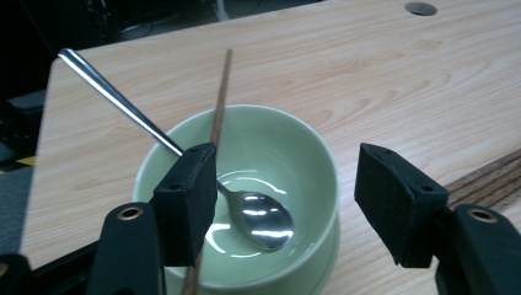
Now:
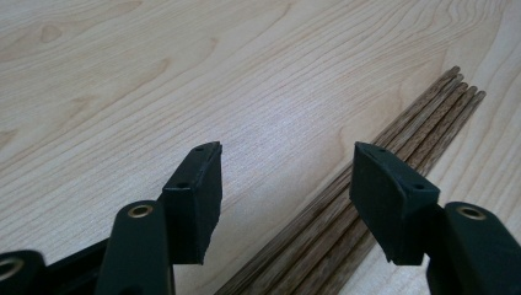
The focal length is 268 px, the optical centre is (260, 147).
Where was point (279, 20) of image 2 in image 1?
[483, 69]
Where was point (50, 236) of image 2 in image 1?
[400, 137]
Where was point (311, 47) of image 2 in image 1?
[507, 84]
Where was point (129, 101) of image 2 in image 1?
[414, 95]
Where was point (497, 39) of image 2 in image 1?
out of view
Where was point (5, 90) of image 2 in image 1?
[358, 83]
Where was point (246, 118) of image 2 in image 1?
[476, 111]
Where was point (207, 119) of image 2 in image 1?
[455, 108]
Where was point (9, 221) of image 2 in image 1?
[381, 129]
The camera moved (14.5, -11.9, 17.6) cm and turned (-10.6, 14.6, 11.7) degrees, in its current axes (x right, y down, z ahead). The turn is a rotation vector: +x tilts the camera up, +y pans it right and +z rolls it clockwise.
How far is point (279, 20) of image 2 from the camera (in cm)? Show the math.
In image 1: (483, 69)
Lens distortion: small
Without the rotation = (483, 69) rotated by (10.6, -14.6, -11.7) degrees = (376, -7)
Disparity in x = 376 - 279 = 97 px
Pixels from centre = 376 - 260 = 116 px
Depth = (focal length * move right - pixels from centre * move ahead) / disparity = (268 * 14.5 - 116 * 17.6) / 97 = (3886 - 2041.6) / 97 = 1844.4 / 97 = 19.0 cm
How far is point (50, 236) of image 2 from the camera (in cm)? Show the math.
In image 1: (400, 137)
Lens distortion: small
Without the rotation = (400, 137) rotated by (10.6, -14.6, -11.7) degrees = (316, 70)
Disparity in x = 316 - 50 = 266 px
Pixels from centre = 316 - 260 = 56 px
Depth = (focal length * move right - pixels from centre * move ahead) / disparity = (268 * 14.5 - 56 * 17.6) / 266 = (3886 - 985.6) / 266 = 2900.4 / 266 = 10.9 cm
